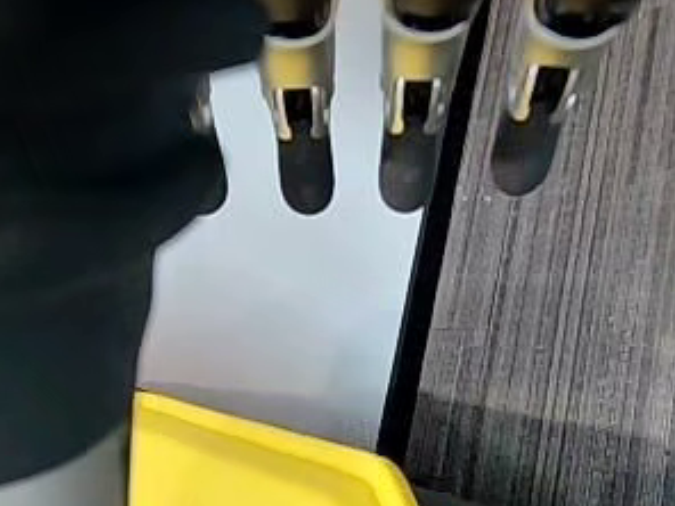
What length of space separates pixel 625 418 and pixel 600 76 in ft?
1.189

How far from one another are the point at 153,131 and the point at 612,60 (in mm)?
827

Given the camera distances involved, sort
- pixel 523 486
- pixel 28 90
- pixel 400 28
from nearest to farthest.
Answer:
pixel 28 90 < pixel 400 28 < pixel 523 486

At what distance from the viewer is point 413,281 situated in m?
0.863

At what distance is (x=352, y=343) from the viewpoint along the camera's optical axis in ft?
2.721

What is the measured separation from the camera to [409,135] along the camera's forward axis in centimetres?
16.9

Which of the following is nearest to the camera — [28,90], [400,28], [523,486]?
[28,90]

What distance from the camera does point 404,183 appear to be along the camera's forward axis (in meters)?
0.179

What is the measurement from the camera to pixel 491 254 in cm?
80.7

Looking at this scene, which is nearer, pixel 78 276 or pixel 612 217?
pixel 78 276

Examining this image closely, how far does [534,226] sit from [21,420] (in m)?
0.766

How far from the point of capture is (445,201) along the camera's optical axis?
87.5cm

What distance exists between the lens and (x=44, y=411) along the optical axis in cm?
5.9

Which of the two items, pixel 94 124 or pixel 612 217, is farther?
pixel 612 217

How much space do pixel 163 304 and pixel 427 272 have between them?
1.143 ft

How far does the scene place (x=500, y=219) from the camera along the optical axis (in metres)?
0.818

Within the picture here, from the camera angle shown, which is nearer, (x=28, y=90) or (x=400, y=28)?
(x=28, y=90)

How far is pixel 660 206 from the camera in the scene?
2.348ft

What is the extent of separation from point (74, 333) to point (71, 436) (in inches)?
0.42

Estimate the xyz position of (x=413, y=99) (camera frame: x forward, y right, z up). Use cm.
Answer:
(16.1, 1.6, 3.2)

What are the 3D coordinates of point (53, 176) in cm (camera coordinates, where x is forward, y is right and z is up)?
(5.2, -2.1, 0.6)

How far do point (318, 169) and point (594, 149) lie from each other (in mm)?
663

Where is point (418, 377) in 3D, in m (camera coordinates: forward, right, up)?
(0.805, 0.091, -0.140)
